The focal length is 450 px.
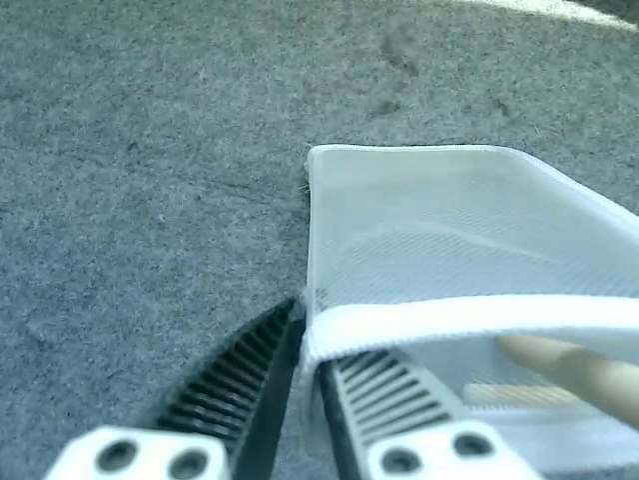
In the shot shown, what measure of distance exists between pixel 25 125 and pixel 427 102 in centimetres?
27.7

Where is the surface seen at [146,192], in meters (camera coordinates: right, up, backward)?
(-0.112, 0.030, -0.297)

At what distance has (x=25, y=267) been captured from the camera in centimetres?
29.0

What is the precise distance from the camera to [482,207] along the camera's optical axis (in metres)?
0.250

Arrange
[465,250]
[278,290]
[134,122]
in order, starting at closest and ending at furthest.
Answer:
1. [465,250]
2. [278,290]
3. [134,122]

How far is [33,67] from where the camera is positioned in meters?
0.328

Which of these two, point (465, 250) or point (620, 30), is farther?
point (620, 30)

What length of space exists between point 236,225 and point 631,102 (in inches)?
10.36

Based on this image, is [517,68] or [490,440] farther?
[517,68]

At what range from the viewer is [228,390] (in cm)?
9.5

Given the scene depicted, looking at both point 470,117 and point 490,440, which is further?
point 470,117

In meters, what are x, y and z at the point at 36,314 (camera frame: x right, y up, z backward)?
(-0.175, -0.047, -0.282)

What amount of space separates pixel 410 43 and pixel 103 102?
0.216 m

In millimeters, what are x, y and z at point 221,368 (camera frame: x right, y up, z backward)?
(-22, -29, -101)

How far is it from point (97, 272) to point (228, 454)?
0.242 meters

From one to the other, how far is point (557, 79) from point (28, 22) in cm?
38.1

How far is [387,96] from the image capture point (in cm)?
30.1

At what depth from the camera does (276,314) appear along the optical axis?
127mm

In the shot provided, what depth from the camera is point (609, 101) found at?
0.947 feet

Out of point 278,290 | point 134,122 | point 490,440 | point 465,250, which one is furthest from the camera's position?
point 134,122

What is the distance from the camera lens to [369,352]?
0.105 m

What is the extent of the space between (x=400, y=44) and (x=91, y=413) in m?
0.304

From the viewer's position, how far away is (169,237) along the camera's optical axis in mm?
288
